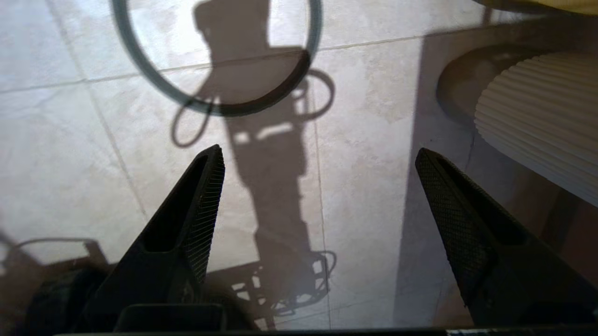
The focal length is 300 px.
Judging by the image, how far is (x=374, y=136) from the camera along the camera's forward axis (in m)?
0.528

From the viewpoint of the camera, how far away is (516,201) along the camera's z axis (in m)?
0.691

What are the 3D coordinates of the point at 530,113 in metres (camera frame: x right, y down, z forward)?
(0.274, -0.065, 0.351)

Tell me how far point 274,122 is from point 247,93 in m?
0.062

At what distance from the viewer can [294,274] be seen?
2.147 ft

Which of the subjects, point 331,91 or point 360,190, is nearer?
point 331,91

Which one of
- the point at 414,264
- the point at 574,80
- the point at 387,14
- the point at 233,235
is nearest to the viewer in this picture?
the point at 574,80

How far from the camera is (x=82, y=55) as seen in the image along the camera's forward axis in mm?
383

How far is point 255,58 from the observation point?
1.395 ft

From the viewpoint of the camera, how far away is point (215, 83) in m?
0.431

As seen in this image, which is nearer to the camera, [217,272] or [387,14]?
[387,14]

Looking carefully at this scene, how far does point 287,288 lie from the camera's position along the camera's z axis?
672 millimetres

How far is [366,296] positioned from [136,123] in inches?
24.87

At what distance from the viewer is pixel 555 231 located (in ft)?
2.446

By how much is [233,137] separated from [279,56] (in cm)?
14.2

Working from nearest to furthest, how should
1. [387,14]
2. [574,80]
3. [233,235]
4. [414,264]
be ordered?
[574,80], [387,14], [233,235], [414,264]

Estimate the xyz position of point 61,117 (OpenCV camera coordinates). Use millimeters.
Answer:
(-327, -71, 413)

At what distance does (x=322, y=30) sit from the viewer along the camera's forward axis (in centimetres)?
42.4

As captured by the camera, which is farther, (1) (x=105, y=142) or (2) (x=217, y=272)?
(2) (x=217, y=272)

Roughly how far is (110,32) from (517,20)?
0.600 meters

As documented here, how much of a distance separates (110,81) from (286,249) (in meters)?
0.420

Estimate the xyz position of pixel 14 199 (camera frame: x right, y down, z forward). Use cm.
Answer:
(-43.1, 4.7, 45.5)

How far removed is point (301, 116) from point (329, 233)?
26.1cm
